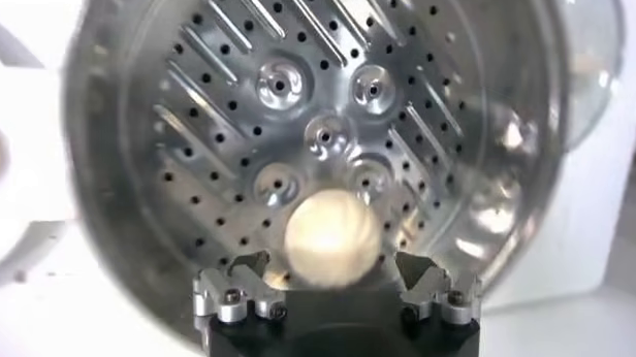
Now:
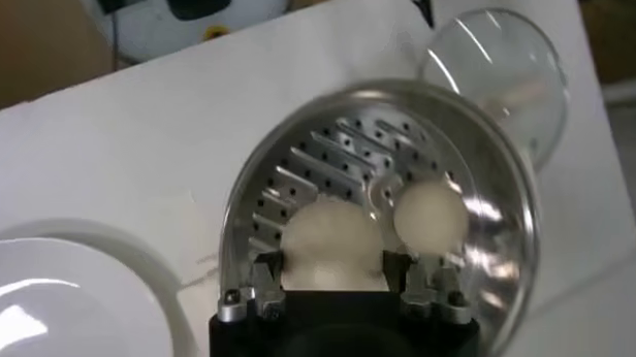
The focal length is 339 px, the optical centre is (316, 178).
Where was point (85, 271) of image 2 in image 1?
out of view
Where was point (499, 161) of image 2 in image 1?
[535, 94]
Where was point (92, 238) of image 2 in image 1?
out of view
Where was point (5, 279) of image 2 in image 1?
out of view
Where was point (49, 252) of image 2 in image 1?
out of view
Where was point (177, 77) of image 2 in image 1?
out of view
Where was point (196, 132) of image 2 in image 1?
out of view
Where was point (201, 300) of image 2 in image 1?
hidden
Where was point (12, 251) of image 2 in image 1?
out of view
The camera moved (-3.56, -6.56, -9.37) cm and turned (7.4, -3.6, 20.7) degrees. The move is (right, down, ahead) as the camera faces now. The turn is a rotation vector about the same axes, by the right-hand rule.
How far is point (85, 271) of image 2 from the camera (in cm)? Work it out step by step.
In image 1: out of view, so can't triangulate
Estimated depth ≈ 41.4 cm
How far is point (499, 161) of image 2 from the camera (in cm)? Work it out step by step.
In image 1: (535, 94)
Lens distortion: small
Without the rotation = (535, 94) rotated by (-7.4, 3.6, -20.7) degrees = (520, 61)
Disparity in y = 61 - 161 = -100 px
Pixels from centre = 61 - 178 = -117 px
Depth = (focal length * move down - pixels from centre * move ahead) / disparity = (339 * (-6.56) - (-117) * (-9.37)) / (-100) = (-2223.84 - 1096.29) / (-100) = -3320.13 / (-100) = 33.2 cm
